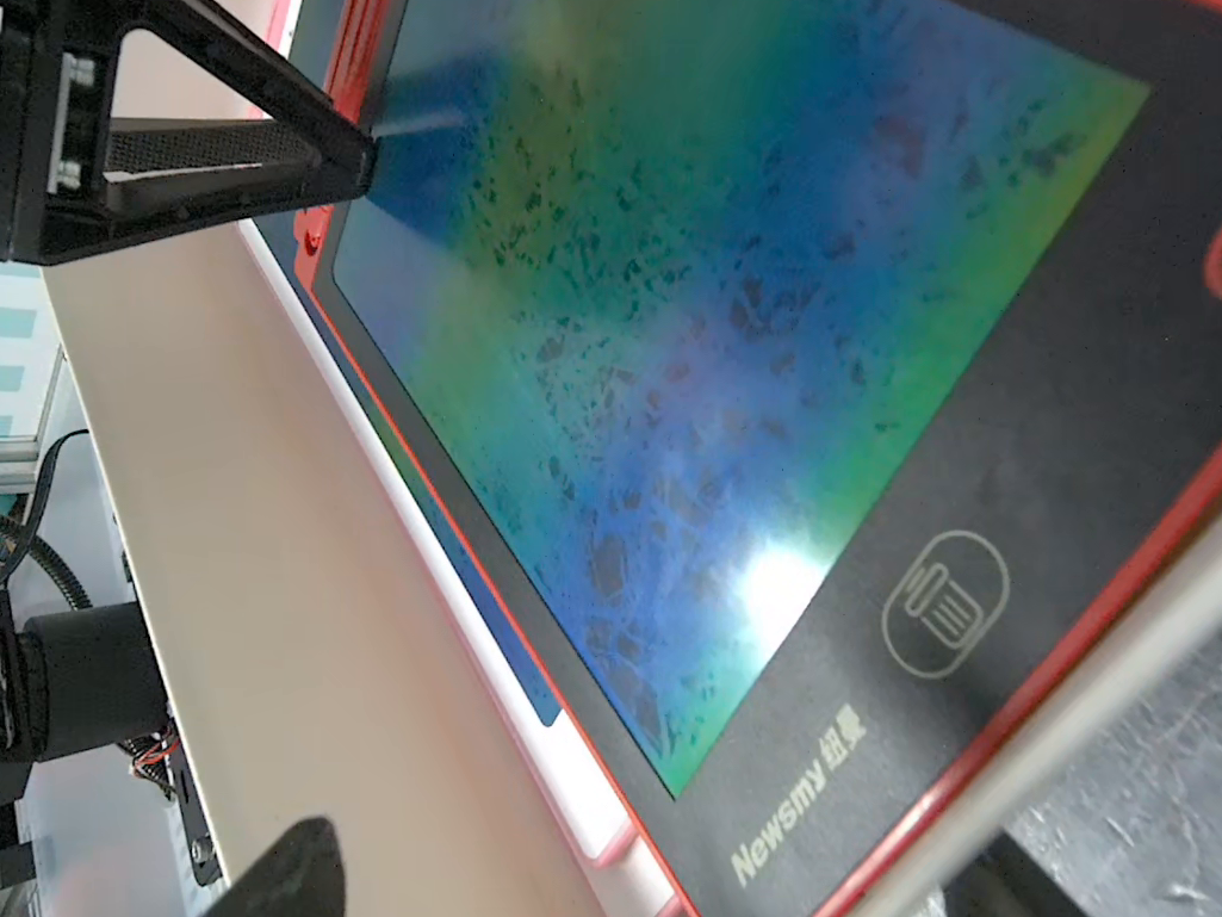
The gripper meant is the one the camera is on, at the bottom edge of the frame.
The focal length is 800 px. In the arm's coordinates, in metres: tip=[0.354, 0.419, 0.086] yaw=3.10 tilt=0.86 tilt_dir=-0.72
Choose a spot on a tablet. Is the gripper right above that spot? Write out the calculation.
Tablet: at (884, 218)
Going straight down, the gripper lands at: (801, 800)
Gap right in the image: about 0.016 m
Gap up in the image: about 0.079 m
Image right, in the arm's axes = (cos(yaw), sin(yaw)) = (cos(3.10), sin(3.10)) = (-0.999, 0.042)
Image up, in the arm's axes = (-sin(yaw), cos(yaw)) = (-0.042, -0.999)
Move = gap right * image right + gap up * image up = 0.016 * (-0.999, 0.042) + 0.079 * (-0.042, -0.999) = (-0.019, -0.078) m
New position = tip + move = (0.354, 0.419) + (-0.019, -0.078) = (0.335, 0.341) m
Distance to move = sqrt((-0.019)^2 + (-0.078)^2) = 0.080 m
Lined up (within 0.02 m)? 0.080 >= 0.02, so no
